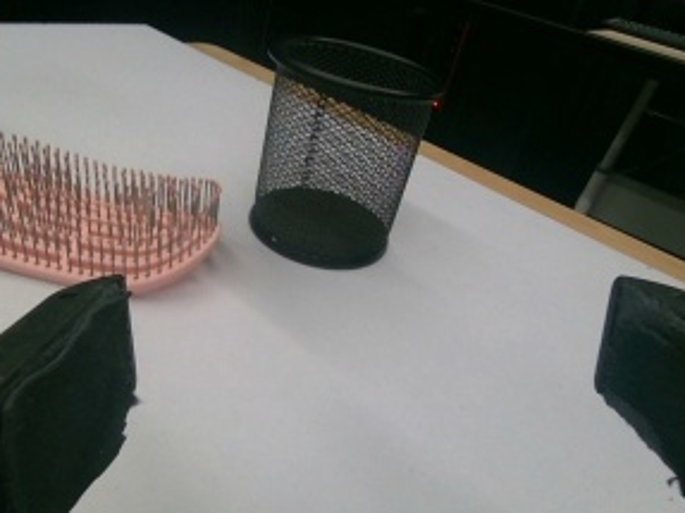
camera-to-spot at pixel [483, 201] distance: 41 centimetres
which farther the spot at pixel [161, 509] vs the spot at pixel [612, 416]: the spot at pixel [612, 416]
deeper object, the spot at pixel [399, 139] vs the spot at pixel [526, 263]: the spot at pixel [526, 263]
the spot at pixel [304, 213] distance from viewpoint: 26 centimetres
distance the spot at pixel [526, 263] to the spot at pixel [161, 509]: 26 centimetres
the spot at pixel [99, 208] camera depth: 24 centimetres
